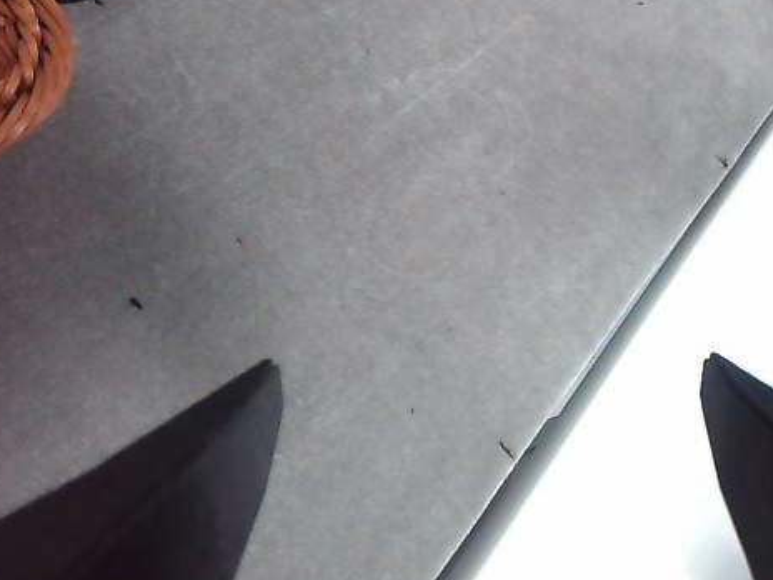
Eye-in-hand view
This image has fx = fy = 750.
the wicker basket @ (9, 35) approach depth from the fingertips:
12.5 cm
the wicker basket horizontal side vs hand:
Left
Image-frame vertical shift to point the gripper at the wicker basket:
Up
